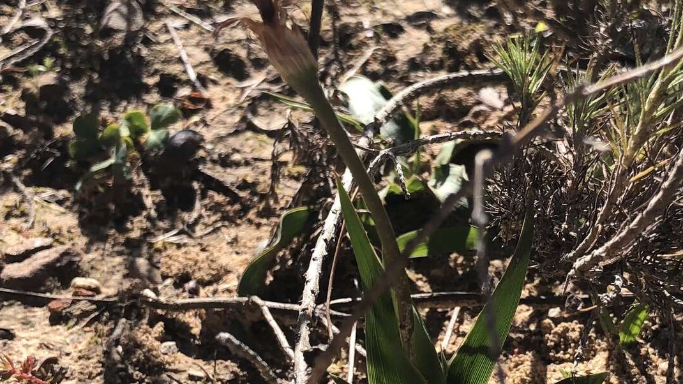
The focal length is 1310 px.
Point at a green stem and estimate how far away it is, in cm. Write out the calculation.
Pixel: (364, 190)
Opposite edges: (314, 75), (408, 344)
Apparent size = sqrt((408 - 314)^2 + (344 - 75)^2) = 285 px
True size ≈ 3.7 cm
Depth = focal length * true size / apparent size = 1310 * 3.7 / 285 = 17.0 cm
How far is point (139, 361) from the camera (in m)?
0.261
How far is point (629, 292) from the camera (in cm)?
23.9
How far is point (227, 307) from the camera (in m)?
0.268
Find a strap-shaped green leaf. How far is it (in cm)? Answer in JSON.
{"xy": [395, 378], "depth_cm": 19.7}
